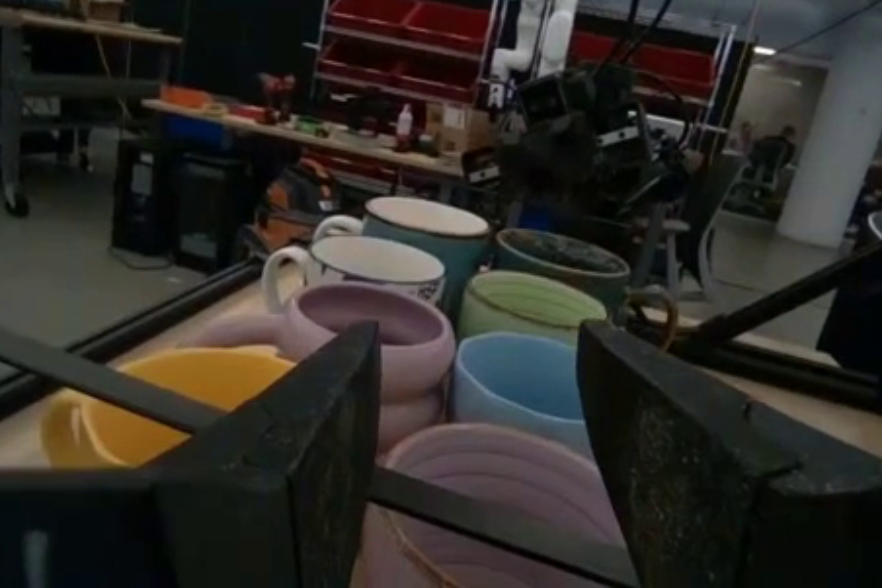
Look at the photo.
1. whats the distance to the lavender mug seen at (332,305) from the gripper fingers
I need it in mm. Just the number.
225
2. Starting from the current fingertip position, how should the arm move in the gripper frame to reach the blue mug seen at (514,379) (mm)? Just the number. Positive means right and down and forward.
(33, 122, 184)
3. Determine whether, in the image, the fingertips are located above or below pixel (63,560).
Above
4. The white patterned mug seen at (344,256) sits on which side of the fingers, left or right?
left
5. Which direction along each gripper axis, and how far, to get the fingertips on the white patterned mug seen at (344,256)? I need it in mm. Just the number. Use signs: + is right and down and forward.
(-60, 78, 247)
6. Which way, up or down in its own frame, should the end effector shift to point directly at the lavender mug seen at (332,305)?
down
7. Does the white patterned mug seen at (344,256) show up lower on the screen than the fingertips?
No
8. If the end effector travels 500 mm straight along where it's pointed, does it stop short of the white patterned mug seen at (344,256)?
No
